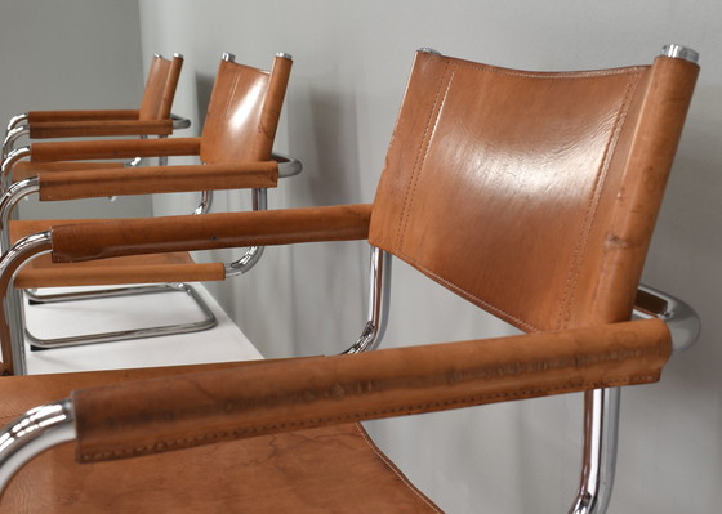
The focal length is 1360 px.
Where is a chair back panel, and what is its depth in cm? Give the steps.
Pixel: (531, 183)
Edge pixels: (371, 217), (673, 152)
Apparent span = √((673 − 371)² + (217 − 152)²) = 309 px
Actual span ≈ 35.0 cm
Depth = focal length × actual span / apparent span = 1360 × 35.0 / 309 = 154.0 cm
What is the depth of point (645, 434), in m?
1.67
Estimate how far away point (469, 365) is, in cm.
126.9
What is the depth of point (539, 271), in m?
1.51
